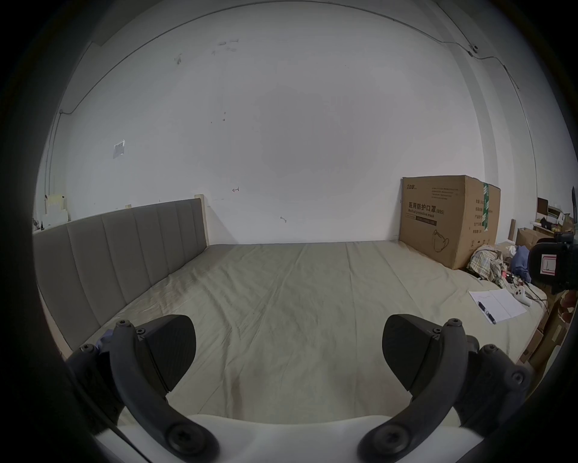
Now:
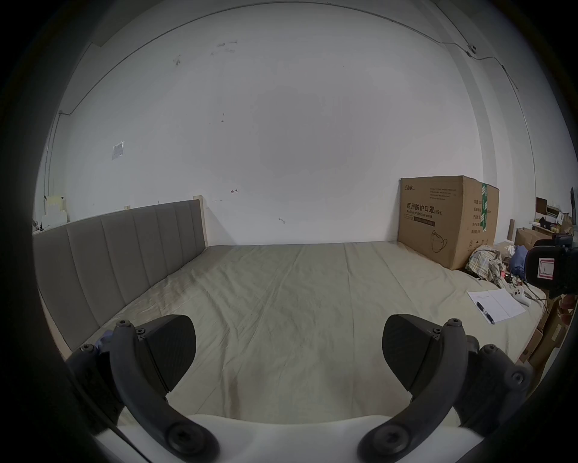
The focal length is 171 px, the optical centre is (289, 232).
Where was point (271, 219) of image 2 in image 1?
[273, 218]
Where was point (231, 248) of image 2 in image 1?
[232, 247]
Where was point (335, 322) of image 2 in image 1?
[337, 321]
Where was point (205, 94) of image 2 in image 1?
[206, 92]
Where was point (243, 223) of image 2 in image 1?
[245, 222]
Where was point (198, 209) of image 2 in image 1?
[199, 208]
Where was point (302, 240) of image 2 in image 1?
[303, 239]
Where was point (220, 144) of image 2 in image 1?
[221, 143]
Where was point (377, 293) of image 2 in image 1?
[379, 292]
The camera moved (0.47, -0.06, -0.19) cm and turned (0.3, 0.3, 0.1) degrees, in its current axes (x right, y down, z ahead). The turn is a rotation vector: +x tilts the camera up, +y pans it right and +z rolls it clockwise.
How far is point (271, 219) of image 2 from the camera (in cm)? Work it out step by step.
Same point in image 1: (273, 218)
Lens distortion: small
Without the rotation = (273, 218) rotated by (-0.3, -0.3, -0.1) degrees = (272, 219)
Shift in x = 272 - 271 = 1 px, too small to triangulate
Depth ~ 120.3 cm
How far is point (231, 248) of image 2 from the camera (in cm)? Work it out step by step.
Same point in image 1: (232, 247)
Lens distortion: small
Without the rotation = (232, 247) rotated by (-0.3, -0.3, -0.1) degrees = (231, 248)
Shift in x = 231 - 231 = 0 px, too small to triangulate
Depth ~ 114.2 cm
